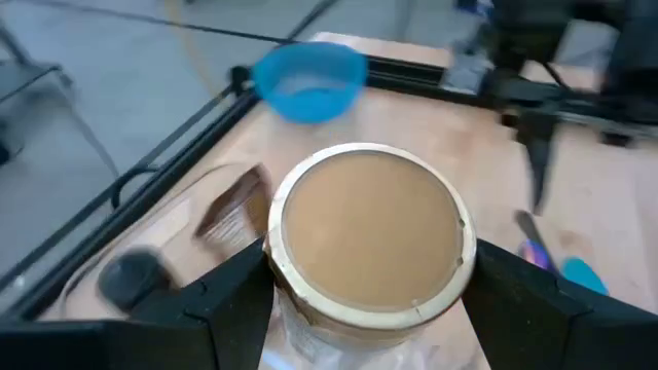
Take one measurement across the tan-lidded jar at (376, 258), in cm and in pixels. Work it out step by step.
Actual size ≈ 5.5 cm
Endpoints: (307, 159), (423, 325)
Apparent size = √((423 − 307)² + (325 − 159)²) = 203 px
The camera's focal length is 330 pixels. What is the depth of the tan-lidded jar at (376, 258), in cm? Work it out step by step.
Depth = focal length × actual size ÷ apparent size = 330 × 5.5 ÷ 203 = 8.9 cm
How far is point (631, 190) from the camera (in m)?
0.40
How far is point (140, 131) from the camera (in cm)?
197.6
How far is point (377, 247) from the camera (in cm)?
8.9
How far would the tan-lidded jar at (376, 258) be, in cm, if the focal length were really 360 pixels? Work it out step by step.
Depth = focal length × actual size ÷ apparent size = 360 × 5.5 ÷ 203 = 9.8 cm
